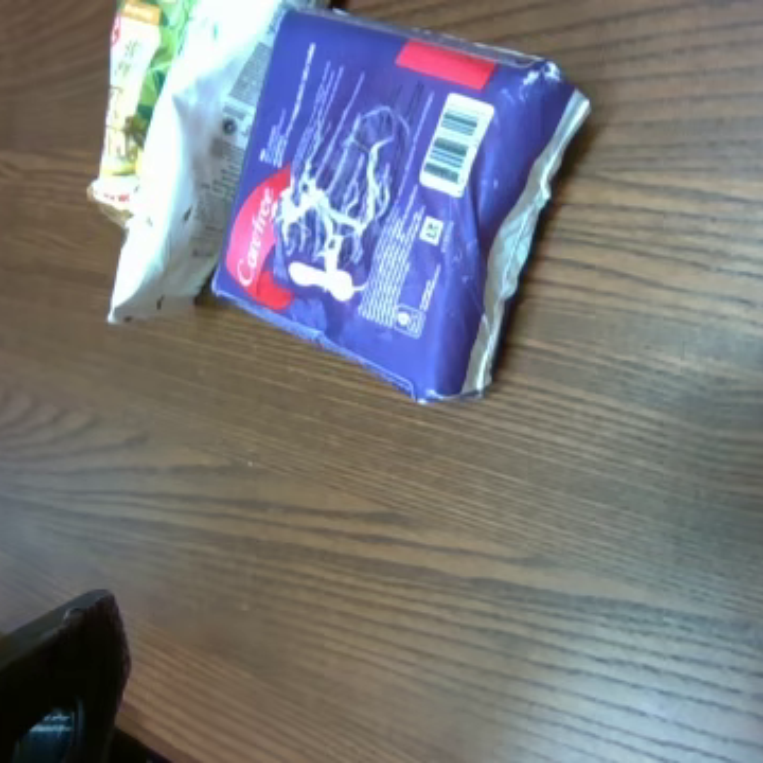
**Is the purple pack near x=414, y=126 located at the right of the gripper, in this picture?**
nope

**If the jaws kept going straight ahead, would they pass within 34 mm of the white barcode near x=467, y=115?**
nope

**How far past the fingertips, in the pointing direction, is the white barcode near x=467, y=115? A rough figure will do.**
7 in

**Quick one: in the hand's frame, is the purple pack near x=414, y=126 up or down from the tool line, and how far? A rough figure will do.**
up by 2 in

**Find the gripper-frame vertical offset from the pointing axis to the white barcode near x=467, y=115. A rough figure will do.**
up by 2 in

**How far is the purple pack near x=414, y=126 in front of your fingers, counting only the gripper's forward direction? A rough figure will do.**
7 in

